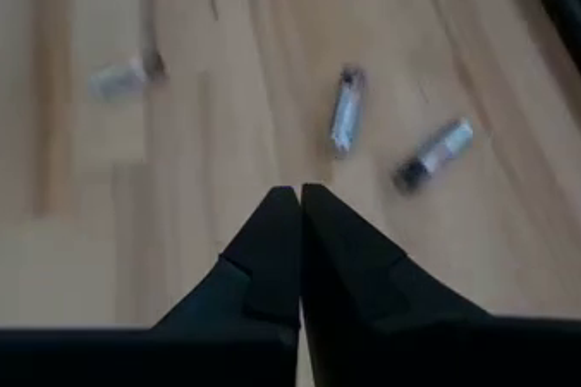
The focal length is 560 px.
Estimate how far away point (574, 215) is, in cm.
28.0
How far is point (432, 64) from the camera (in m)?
0.33
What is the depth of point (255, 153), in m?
0.30
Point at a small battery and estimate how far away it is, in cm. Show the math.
Location: (452, 138)
Endpoints: (399, 187), (470, 124)
Apparent span = sqrt((470 - 399)^2 + (187 - 124)^2) = 95 px
Real span: about 5.1 cm
Distance = focal length * real span / apparent span = 560 * 5.1 / 95 = 30.1 cm
